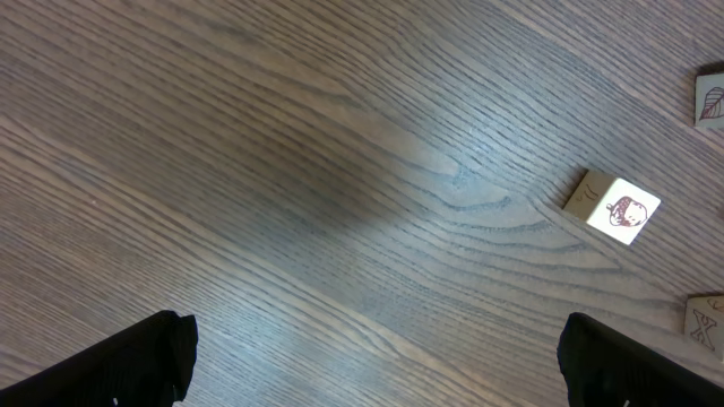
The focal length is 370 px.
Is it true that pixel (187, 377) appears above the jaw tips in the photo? no
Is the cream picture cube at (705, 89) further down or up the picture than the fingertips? up
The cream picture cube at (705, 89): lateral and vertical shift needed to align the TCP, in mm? right: 199 and up: 39
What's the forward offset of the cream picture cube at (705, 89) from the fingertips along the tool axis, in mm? 149
